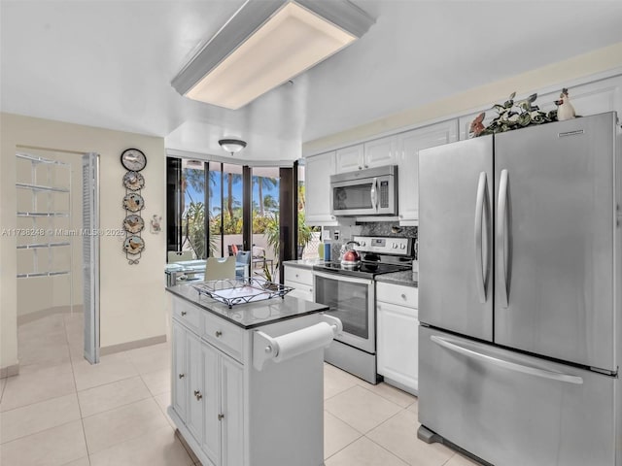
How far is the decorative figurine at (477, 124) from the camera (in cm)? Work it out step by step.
Edges: (479, 113), (478, 136)
Physical size ≈ 13.8 cm
Size in the image = √((479 − 478)² + (136 − 113)²) = 23 px
Focal length ≈ 330 px
Distance = focal length × physical size / size in the image = 330 × 13.8 / 23 = 198.0 cm
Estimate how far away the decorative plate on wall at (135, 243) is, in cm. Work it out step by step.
Edges: (123, 244), (144, 244)
Physical size ≈ 24.0 cm
Size in the image = 144 − 123 = 21 px
Distance = focal length × physical size / size in the image = 330 × 24.0 / 21 = 377.1 cm
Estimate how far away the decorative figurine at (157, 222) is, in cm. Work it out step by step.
Edges: (156, 214), (155, 233)
Physical size ≈ 22.6 cm
Size in the image = √((156 − 155)² + (233 − 214)²) = 19 px
Distance = focal length × physical size / size in the image = 330 × 22.6 / 19 = 392.5 cm
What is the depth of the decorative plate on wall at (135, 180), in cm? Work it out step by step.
Edges: (122, 181), (144, 181)
Physical size ≈ 24.6 cm
Size in the image = 144 − 122 = 22 px
Distance = focal length × physical size / size in the image = 330 × 24.6 / 22 = 369.0 cm
